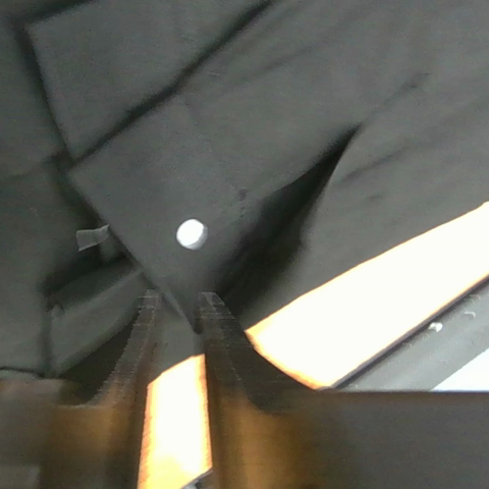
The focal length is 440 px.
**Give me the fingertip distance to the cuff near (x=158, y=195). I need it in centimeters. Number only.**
5.5

